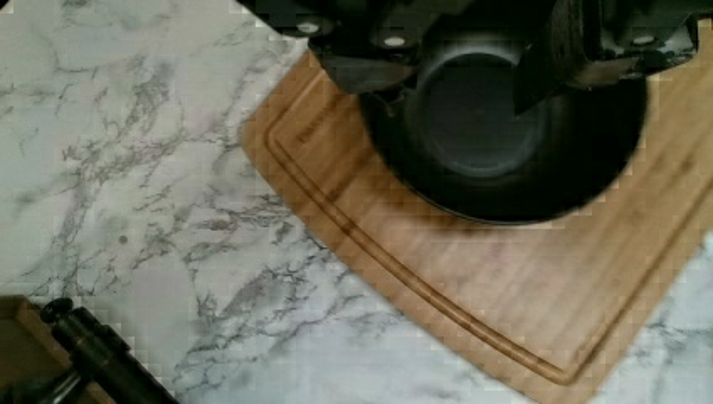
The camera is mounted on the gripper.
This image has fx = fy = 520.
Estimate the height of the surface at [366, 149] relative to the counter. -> 2.0 cm.
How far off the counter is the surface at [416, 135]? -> 2.8 cm.
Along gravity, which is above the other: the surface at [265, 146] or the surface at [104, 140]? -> The surface at [265, 146].
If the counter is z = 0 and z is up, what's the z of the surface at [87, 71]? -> 0.0 cm.
